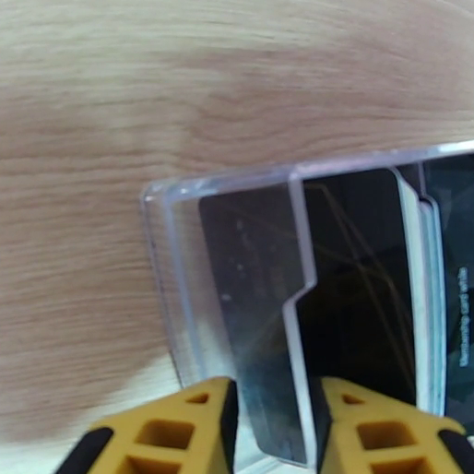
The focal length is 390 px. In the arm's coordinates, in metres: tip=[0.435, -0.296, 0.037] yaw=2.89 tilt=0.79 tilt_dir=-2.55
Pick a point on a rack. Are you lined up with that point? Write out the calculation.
Rack: at (174, 283)
Going straight down, the gripper lands at: (279, 390)
Offset right in the image ≈ -0.018 m
Offset up in the image ≈ 0.026 m
Image right, in the arm's axes = (cos(yaw), sin(yaw)) = (cos(2.89), sin(2.89)) = (-0.969, 0.249)
Image up, in the arm's axes = (-sin(yaw), cos(yaw)) = (-0.249, -0.969)
Move = offset right * image right + offset up * image up = -0.018 * (-0.969, 0.249) + 0.026 * (-0.249, -0.969) = (0.011, -0.030) m
Target = tip + move = (0.435, -0.296) + (0.011, -0.030) = (0.446, -0.326) m
Distance to move = sqrt(0.011^2 + (-0.030)^2) = 0.032 m
Lined up (within 0.02 m)? 0.032 >= 0.02, so no
